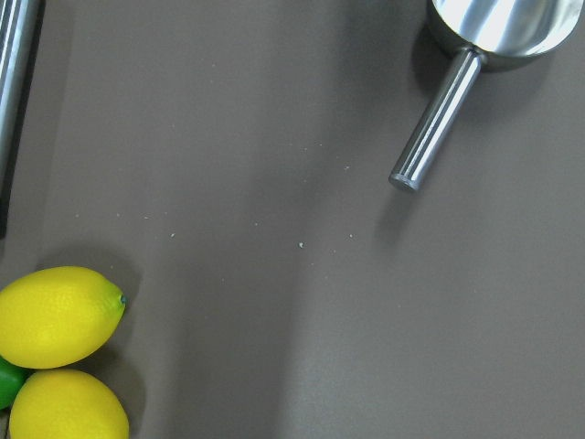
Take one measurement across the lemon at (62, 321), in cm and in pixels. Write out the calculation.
Physical size ≈ 6.5 cm
Opposite edges: (62, 267), (62, 365)
Size in pixels = 365 - 267 = 98 px
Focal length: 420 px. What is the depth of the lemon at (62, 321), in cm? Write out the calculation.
Depth = focal length * physical size / size in pixels = 420 * 6.5 / 98 = 27.9 cm
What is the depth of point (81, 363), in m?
0.325
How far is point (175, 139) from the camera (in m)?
0.322
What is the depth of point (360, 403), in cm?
30.7
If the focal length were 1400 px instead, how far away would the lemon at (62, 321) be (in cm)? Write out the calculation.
Depth = focal length * physical size / size in pixels = 1400 * 6.5 / 98 = 92.9 cm
